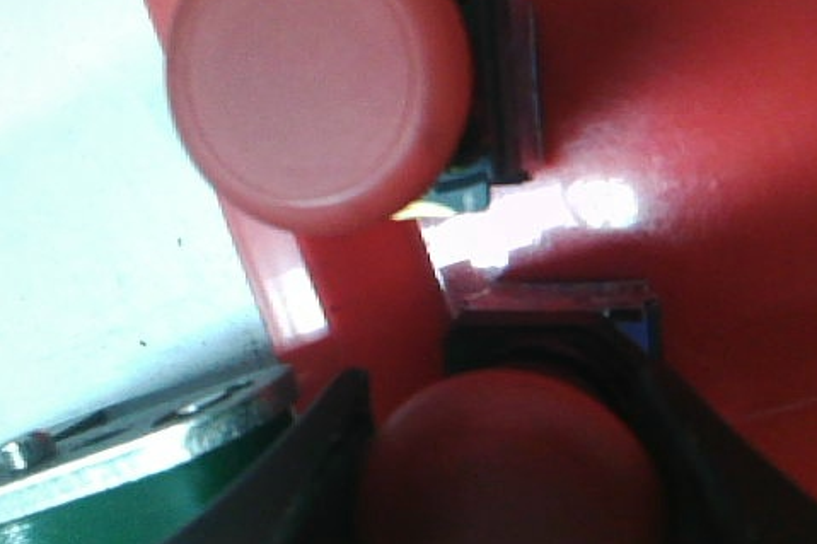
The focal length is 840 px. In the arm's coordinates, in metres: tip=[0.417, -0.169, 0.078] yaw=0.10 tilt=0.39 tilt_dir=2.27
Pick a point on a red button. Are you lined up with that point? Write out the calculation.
Red button: at (515, 514)
Where the gripper would land: (521, 434)
Offset right in the image ≈ 0.006 m
Offset up in the image ≈ 0.001 m
Image right, in the arm's axes = (cos(yaw), sin(yaw)) = (cos(0.10), sin(0.10)) = (0.995, 0.100)
Image up, in the arm's axes = (-sin(yaw), cos(yaw)) = (-0.100, 0.995)
Move = offset right · image right + offset up · image up = 0.006 · (0.995, 0.100) + 0.001 · (-0.100, 0.995) = (0.006, 0.002) m
Target = tip + move = (0.417, -0.169) + (0.006, 0.002) = (0.423, -0.167) m
Distance to move = √(0.006² + 0.002²) = 0.006 m
Lined up (within 0.02 m)? 0.006 < 0.02, so yes
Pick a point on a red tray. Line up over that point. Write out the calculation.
Red tray: at (778, 69)
Where the gripper would land: (521, 434)
Offset right in the image ≈ 0.039 m
Offset up in the image ≈ 0.054 m
Image right, in the arm's axes = (cos(yaw), sin(yaw)) = (cos(0.10), sin(0.10)) = (0.995, 0.100)
Image up, in the arm's axes = (-sin(yaw), cos(yaw)) = (-0.100, 0.995)
Move = offset right · image right + offset up · image up = 0.039 · (0.995, 0.100) + 0.054 · (-0.100, 0.995) = (0.033, 0.058) m
Target = tip + move = (0.417, -0.169) + (0.033, 0.058) = (0.450, -0.111) m
Distance to move = √(0.033² + 0.058²) = 0.067 m
Lined up before the move (within 0.02 m)? 0.067 ≥ 0.02, so no
